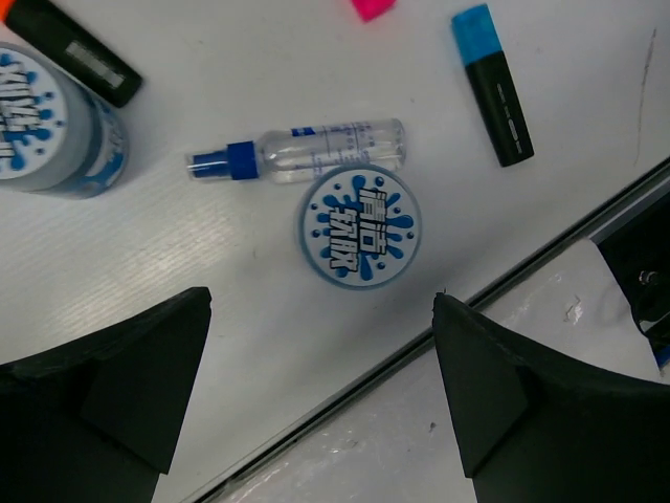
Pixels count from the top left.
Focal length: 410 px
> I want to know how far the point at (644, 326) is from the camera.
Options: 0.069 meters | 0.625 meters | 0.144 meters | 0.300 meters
0.300 meters
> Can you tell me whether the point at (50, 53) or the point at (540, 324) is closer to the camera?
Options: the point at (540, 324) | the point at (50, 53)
the point at (50, 53)
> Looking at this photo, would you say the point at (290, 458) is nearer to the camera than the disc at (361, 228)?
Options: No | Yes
No
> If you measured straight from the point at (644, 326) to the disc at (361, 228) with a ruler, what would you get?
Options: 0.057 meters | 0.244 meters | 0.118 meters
0.244 meters
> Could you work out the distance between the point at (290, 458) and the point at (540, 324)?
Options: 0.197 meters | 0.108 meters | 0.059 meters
0.197 meters
